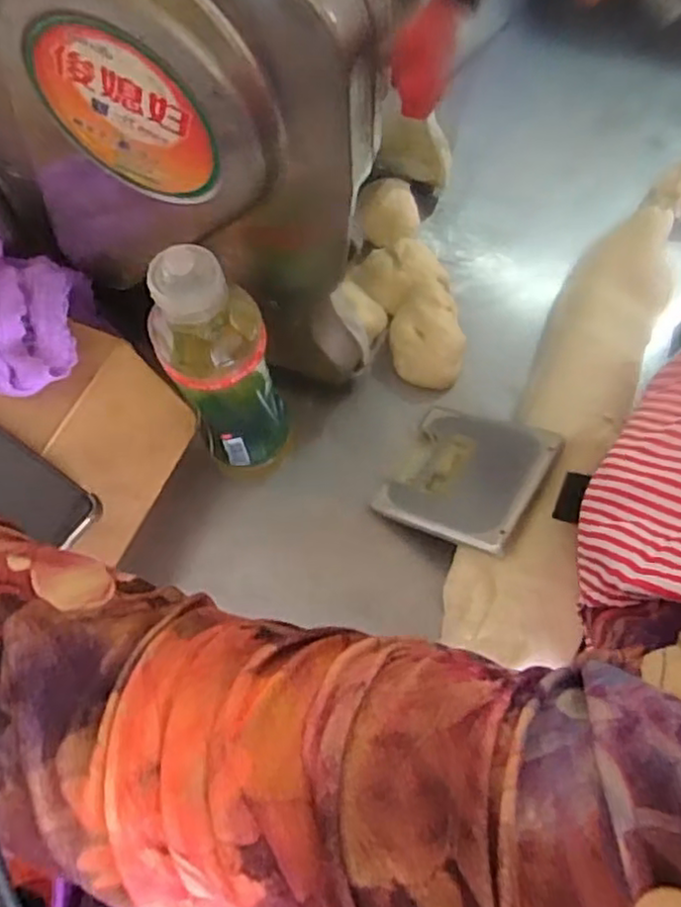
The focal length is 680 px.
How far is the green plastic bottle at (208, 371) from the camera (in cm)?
47.1
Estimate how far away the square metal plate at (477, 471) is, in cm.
51.3
